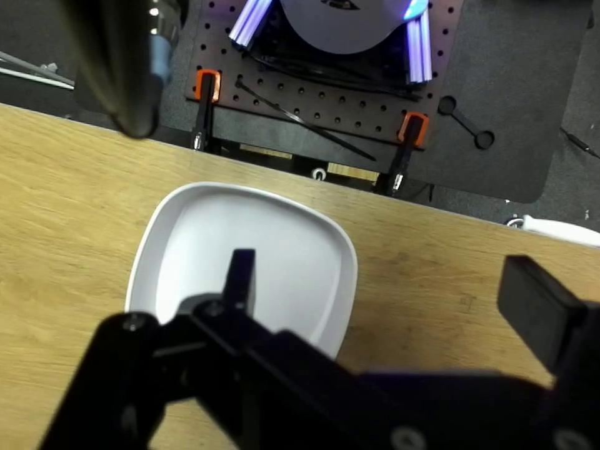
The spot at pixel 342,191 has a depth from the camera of 42cm.
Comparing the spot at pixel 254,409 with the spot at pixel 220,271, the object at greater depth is the spot at pixel 220,271.
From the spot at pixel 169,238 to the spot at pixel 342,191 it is 17cm.
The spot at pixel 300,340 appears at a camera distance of 10cm.
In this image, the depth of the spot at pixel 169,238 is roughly 43cm.
